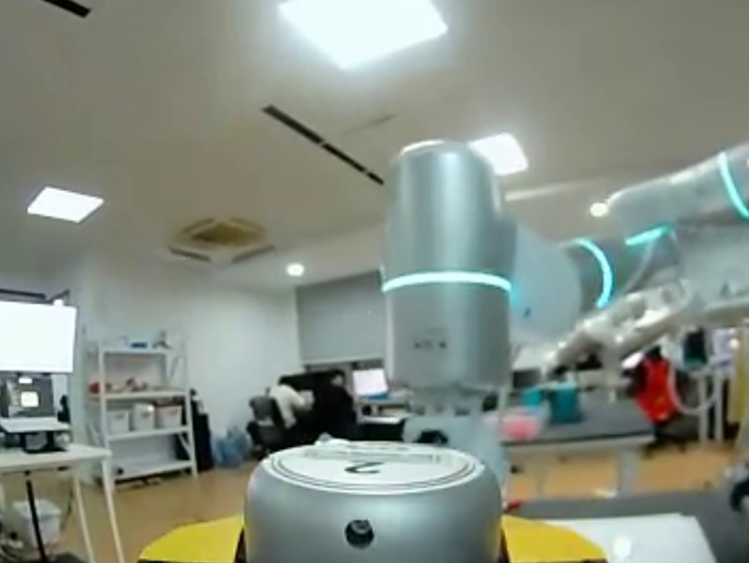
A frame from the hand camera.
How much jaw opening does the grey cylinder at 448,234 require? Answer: Approximately 3.7 inches.
